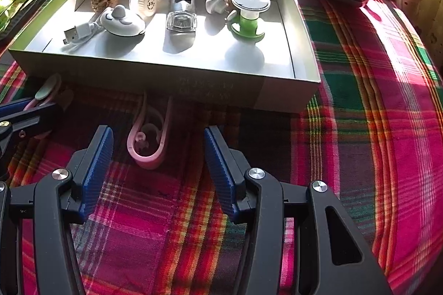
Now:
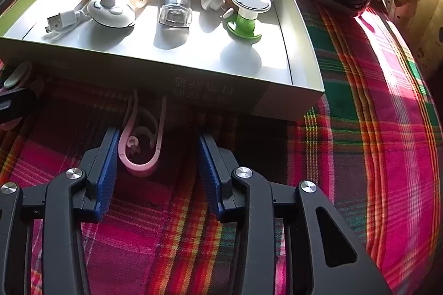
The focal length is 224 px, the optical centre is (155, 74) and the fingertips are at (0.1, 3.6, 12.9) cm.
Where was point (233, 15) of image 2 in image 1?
[236, 16]
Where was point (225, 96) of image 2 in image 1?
[226, 92]
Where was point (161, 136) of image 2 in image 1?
[165, 131]
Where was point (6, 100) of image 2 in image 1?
[35, 116]
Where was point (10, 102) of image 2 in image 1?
[39, 118]
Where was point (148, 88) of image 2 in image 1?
[159, 90]
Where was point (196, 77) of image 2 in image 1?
[201, 76]
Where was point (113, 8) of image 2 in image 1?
[123, 19]
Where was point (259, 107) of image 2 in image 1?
[261, 100]
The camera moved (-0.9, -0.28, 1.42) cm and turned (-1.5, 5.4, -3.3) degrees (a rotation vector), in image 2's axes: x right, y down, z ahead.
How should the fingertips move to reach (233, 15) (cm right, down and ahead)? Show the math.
Same point in image 1: (236, 16)
Lens distortion: small
With the camera's turn undone = (236, 16) rotated by (1.5, -5.4, 3.3) degrees = (217, 16)
Shift in x = 217 - 233 = -16 px
Pixels from centre = 217 - 155 = 62 px
Depth = (focal length * move right - pixels from centre * move ahead) / shift = (224 * (-0.9) - 62 * 1.42) / (-16) = (-201.6 - 88.04) / (-16) = -289.64 / (-16) = 18.1 cm
Right of the camera: about 6.7 cm
Down from the camera: about -5.2 cm
Offset = (right, down, depth) - fingertips = (6.7, -5.2, 18.1) - (0.1, 3.6, 12.9) = (6.6, -8.8, 5.2) cm
Between the fingers? no
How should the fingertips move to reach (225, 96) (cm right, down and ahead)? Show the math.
Same point in image 1: (226, 92)
Lens distortion: small
With the camera's turn undone = (226, 92) rotated by (1.5, -5.4, 3.3) degrees = (202, 89)
Shift in x = 202 - 225 = -23 px
Pixels from centre = 202 - 155 = 47 px
Depth = (focal length * move right - pixels from centre * move ahead) / shift = (224 * (-0.9) - 47 * 1.42) / (-23) = (-201.6 - 66.74) / (-23) = -268.34 / (-23) = 11.7 cm
Right of the camera: about 3.8 cm
Down from the camera: about 1.2 cm
Offset = (right, down, depth) - fingertips = (3.8, 1.2, 11.7) - (0.1, 3.6, 12.9) = (3.7, -2.4, -1.2) cm
Between the fingers? no
